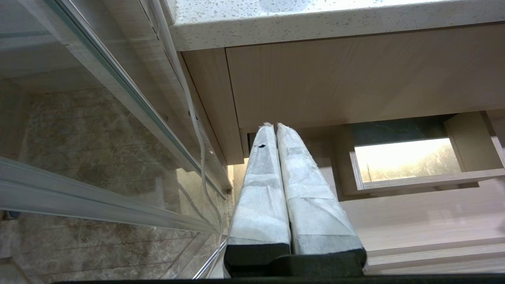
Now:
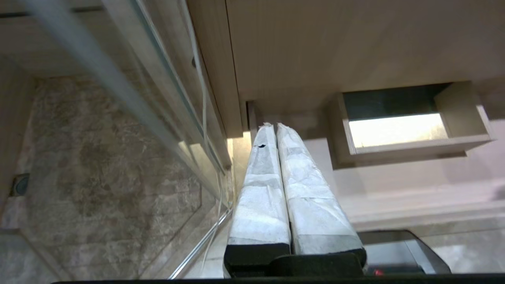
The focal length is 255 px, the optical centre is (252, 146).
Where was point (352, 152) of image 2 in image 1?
[359, 187]
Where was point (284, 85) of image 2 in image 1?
[289, 119]
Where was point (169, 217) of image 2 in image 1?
[167, 243]
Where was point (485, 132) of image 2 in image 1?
[501, 167]
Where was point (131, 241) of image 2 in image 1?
[128, 269]
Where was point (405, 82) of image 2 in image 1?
[417, 113]
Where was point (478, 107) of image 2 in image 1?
[493, 139]
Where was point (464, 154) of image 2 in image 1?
[477, 186]
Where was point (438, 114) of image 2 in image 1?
[448, 141]
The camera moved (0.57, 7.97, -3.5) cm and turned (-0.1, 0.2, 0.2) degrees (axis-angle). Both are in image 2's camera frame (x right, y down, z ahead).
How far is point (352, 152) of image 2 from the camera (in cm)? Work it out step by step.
Match in image 1: (359, 187)
Lens distortion: small
With the camera's turn undone = (359, 187) rotated by (0.1, -0.2, -0.2) degrees = (358, 186)
Parallax in y = 186 - 152 = 34 px
Pixels from centre = 186 - 146 = 40 px
Depth = (focal length * move down - pixels from centre * move ahead) / parallax = (255 * 7.97 - 40 * (-3.5)) / 34 = (2032.35 - (-140)) / 34 = 2172.35 / 34 = 63.9 cm
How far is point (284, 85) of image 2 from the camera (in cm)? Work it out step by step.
Match in image 1: (289, 119)
Lens distortion: small
With the camera's turn undone = (289, 119) rotated by (0.1, -0.2, -0.2) degrees = (288, 118)
Parallax in y = 118 - 85 = 33 px
Pixels from centre = 118 - 146 = -28 px
Depth = (focal length * move down - pixels from centre * move ahead) / parallax = (255 * 7.97 - (-28) * (-3.5)) / 33 = (2032.35 - 98) / 33 = 1934.35 / 33 = 58.6 cm
